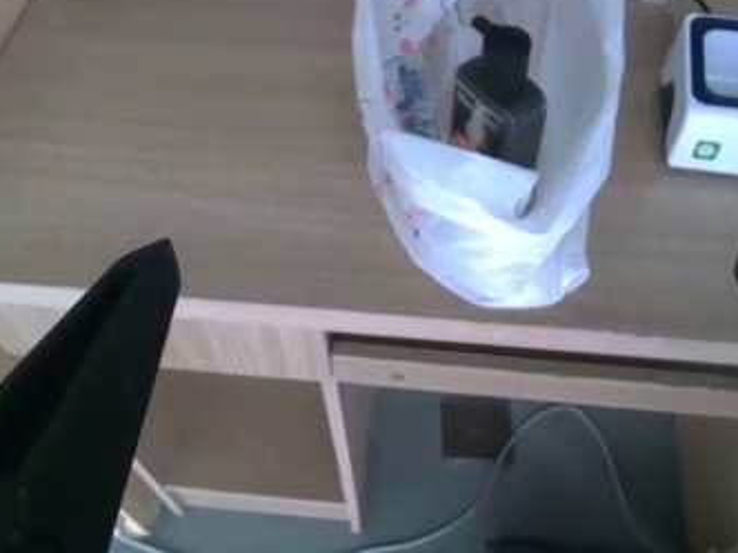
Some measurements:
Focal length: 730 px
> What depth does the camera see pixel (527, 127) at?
The camera is 496 mm from pixel (527, 127).
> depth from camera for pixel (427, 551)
I'd say 1109 mm.
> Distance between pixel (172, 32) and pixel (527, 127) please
Roughly 369 mm.
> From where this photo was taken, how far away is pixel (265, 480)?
It's 1067 mm away.
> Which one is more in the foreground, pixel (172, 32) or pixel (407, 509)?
Pixel (172, 32), it seems.
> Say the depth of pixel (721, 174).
About 583 mm.
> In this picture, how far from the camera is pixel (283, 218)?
About 561 mm from the camera.
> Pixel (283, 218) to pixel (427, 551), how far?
It's about 731 mm.
